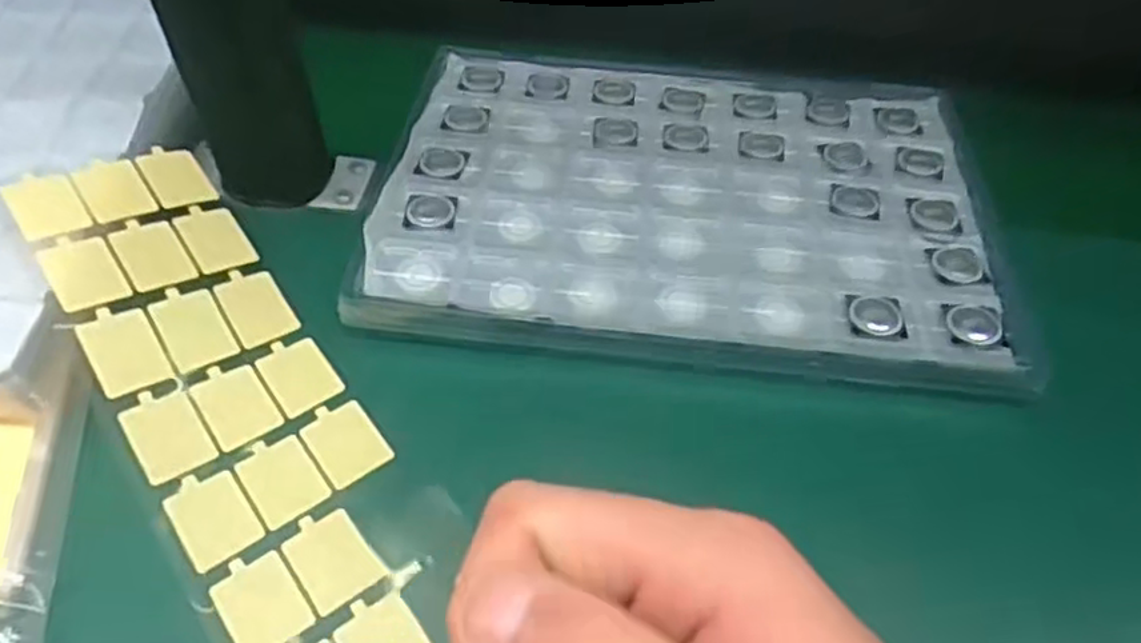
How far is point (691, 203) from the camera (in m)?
0.433
